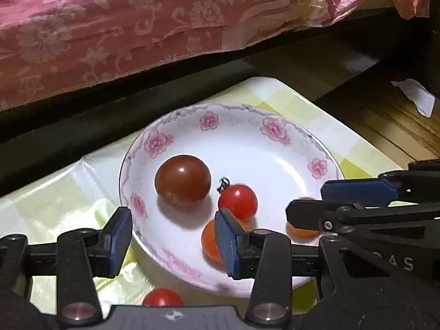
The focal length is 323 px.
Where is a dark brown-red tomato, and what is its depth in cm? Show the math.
Pixel: (183, 181)
Edges: (158, 169), (208, 194)
Size in pixels = sqrt((208 - 158)^2 + (194 - 169)^2) = 56 px
Real size: about 4.3 cm
Distance from the camera = focal length * real size / size in pixels = 323 * 4.3 / 56 = 24.8 cm
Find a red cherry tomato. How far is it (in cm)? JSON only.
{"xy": [238, 201], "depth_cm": 23.1}
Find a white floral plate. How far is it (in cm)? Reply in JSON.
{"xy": [275, 152], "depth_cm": 29.5}
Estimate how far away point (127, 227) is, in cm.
13.2
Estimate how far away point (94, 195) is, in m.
0.26
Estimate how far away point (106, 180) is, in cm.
26.9
